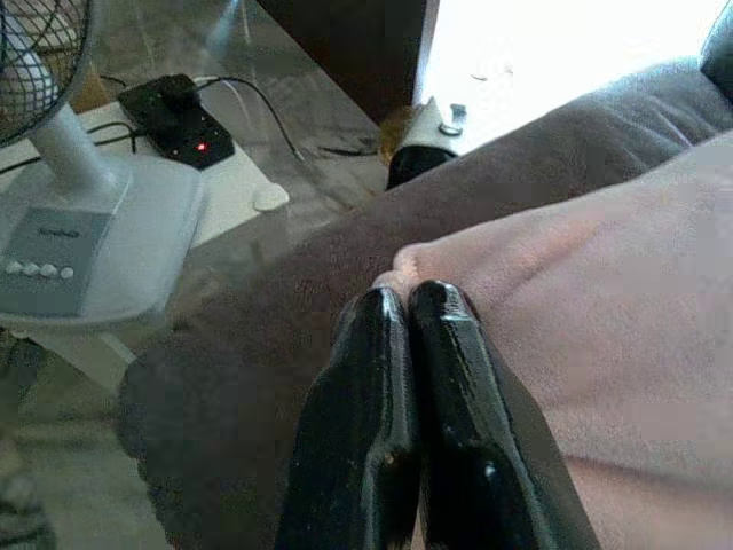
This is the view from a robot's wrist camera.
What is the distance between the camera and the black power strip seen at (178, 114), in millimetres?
Approximately 684 millimetres.

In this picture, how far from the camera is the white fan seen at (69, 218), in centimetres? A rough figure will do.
Its depth is about 52 centimetres.

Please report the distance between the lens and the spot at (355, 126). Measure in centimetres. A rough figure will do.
Somewhere near 124 centimetres.

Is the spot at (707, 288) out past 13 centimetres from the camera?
no

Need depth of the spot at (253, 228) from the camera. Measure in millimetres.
It's 635 millimetres away.

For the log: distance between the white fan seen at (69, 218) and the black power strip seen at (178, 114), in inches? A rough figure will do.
Looks like 10 inches.

